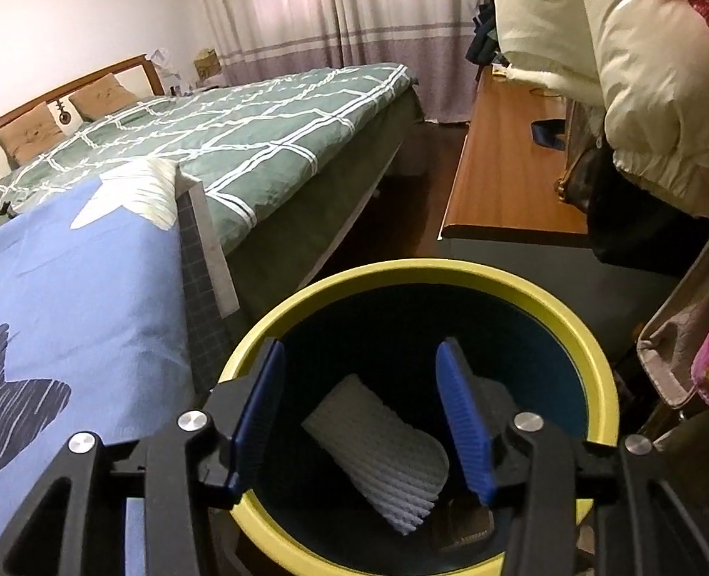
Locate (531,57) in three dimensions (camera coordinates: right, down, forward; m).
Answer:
(0.146, -0.185, 0.249)

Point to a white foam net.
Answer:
(378, 445)

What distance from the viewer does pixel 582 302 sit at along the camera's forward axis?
1.788 ft

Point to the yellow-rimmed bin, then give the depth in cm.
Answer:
[581,345], 20.8 cm

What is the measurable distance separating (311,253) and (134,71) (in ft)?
8.735

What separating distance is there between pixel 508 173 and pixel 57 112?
110.43 inches

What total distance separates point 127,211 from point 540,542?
416mm

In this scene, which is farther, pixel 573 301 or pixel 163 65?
pixel 163 65

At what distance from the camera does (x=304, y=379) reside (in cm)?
29.9

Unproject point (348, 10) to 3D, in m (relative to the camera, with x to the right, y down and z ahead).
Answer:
(-0.055, -2.121, 2.399)

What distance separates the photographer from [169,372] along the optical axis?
0.204 metres

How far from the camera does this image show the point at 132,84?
2.392m

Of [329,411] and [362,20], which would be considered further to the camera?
[362,20]

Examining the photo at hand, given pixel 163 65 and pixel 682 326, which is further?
pixel 163 65

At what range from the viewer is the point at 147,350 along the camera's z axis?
0.204m

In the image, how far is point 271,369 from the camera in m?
0.106

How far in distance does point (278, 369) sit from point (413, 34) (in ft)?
9.773

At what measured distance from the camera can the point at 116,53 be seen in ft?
7.258

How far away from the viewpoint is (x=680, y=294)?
201 millimetres
